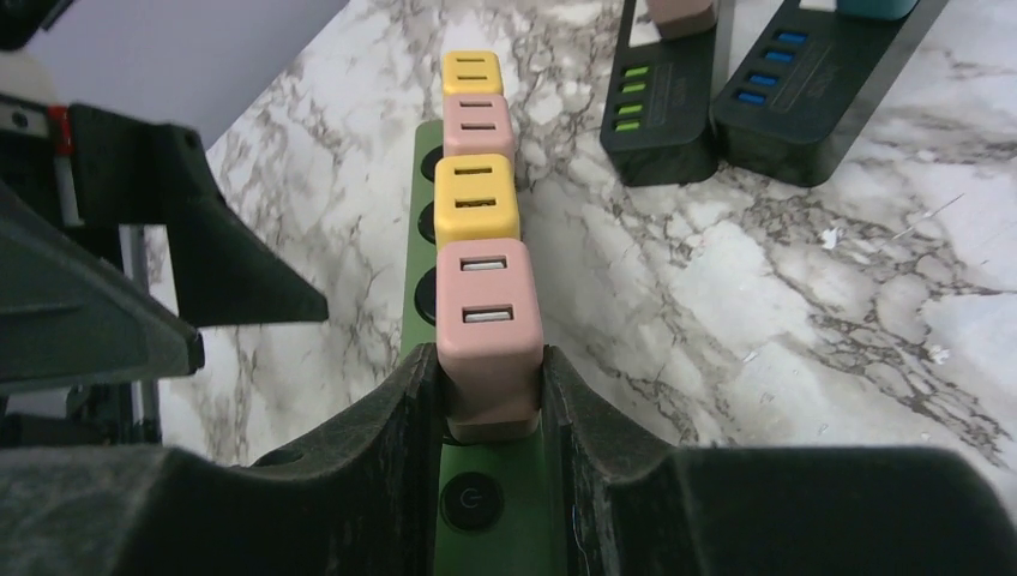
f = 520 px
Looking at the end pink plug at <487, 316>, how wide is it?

2.6cm

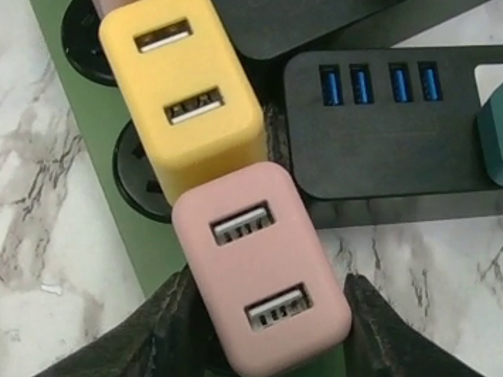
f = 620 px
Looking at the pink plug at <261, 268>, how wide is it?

2.5cm

